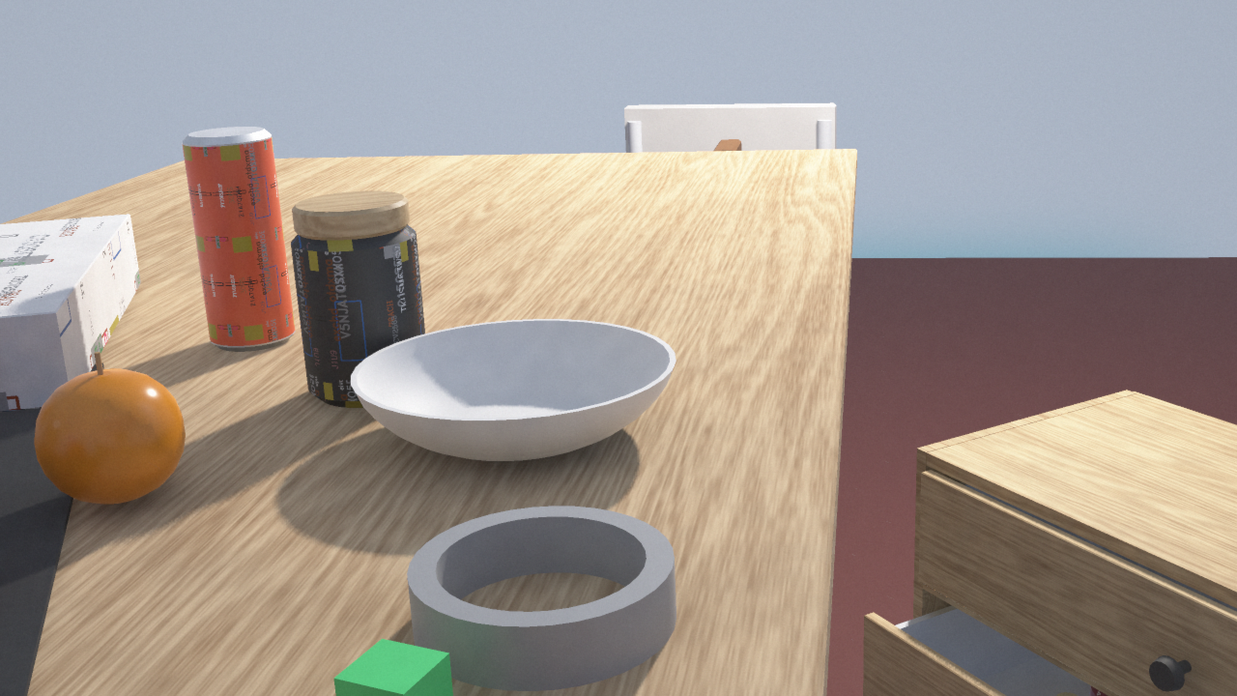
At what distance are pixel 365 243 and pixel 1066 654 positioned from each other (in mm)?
773

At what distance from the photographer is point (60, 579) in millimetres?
539

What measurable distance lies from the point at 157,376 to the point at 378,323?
17.4 cm

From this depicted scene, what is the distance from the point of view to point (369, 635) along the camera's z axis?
0.48m

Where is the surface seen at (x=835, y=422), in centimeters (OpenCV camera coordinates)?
(10.9, 3.8, 66.9)

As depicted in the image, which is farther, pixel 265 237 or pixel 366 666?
pixel 265 237

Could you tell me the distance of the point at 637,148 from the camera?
267.8 centimetres

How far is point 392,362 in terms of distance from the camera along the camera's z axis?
2.291 ft

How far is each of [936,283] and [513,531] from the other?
13.697 feet

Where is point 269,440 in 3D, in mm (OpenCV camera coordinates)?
(-178, 47, 682)

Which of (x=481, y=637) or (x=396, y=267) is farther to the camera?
(x=396, y=267)

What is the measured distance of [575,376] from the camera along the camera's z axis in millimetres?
719

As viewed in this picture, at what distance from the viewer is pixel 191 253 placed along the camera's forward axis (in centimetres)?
111.5

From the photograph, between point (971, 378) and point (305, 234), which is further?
point (971, 378)

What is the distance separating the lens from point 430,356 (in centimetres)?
71.7

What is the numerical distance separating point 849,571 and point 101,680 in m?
2.19

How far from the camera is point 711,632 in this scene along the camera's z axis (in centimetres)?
47.5
